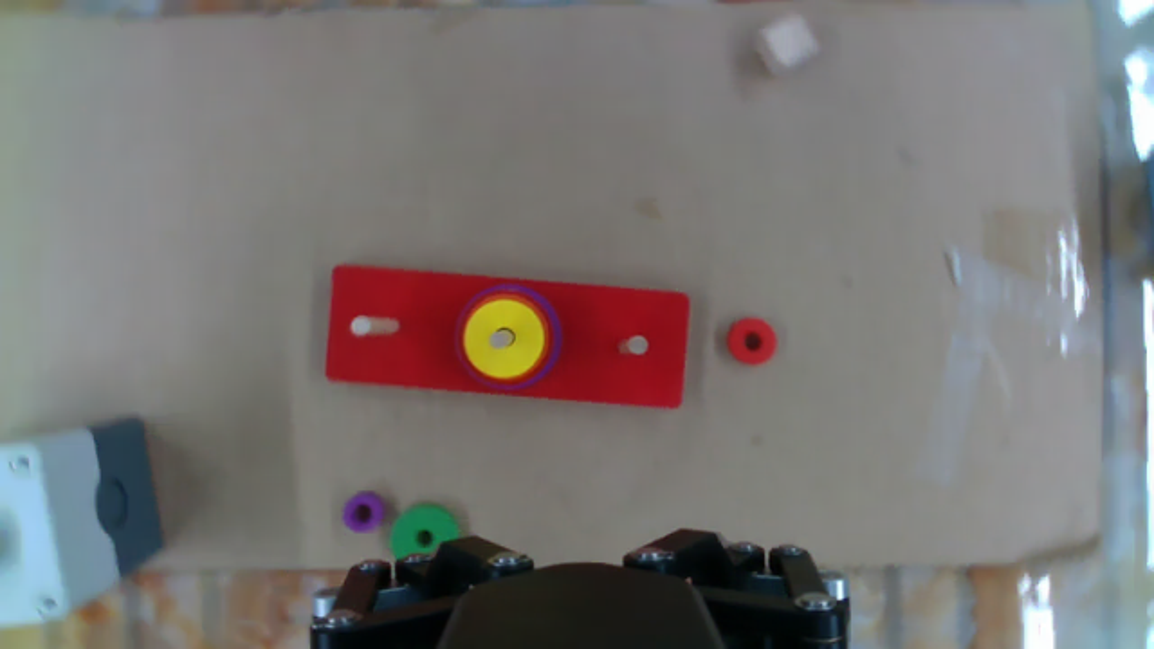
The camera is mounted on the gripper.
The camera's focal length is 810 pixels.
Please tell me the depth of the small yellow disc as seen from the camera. The camera is 372 mm from the small yellow disc.
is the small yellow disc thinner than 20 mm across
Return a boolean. False
